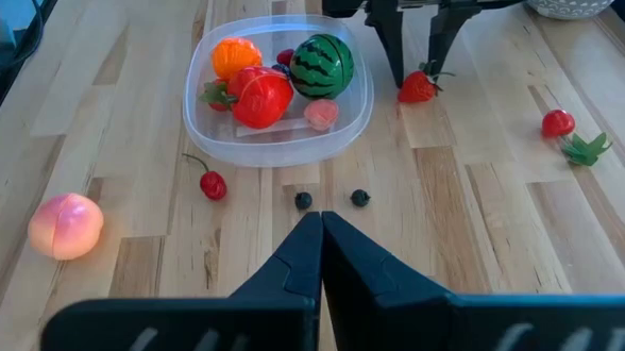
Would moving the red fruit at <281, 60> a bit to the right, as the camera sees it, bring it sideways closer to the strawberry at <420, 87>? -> Yes.
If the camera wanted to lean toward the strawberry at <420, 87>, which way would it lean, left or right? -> Right.
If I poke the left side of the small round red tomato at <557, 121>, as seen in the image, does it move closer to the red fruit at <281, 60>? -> No.
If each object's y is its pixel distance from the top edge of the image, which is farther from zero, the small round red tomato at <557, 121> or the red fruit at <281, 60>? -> The small round red tomato.
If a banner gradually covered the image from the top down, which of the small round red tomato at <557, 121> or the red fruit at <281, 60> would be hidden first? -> The red fruit.
